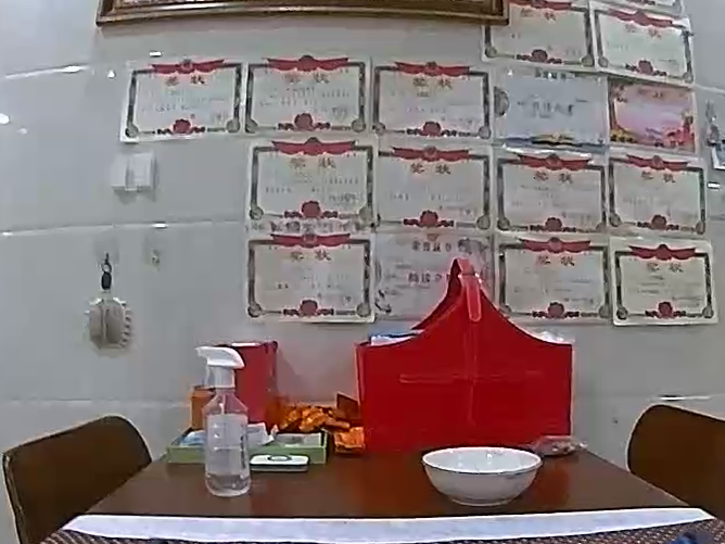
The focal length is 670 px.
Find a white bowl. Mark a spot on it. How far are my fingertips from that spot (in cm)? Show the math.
Where the fingertips would meet: pixel (419, 539), depth ≈ 13.1 cm
White bowl: pixel (467, 472), depth ≈ 89.4 cm
Forward = object depth - fingertip depth = 89.4 - 13.1 = 76.3 cm
Right of the fingertips ≈ 6.3 cm
Down from the fingertips ≈ 11.0 cm
Total distance = √(forward² + right² + down²) = √(76.3² + 6.3² + 11.0²) = 77.3 cm
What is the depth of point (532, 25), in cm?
145.5
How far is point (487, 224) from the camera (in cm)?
147.5
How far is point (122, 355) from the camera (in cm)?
140.8
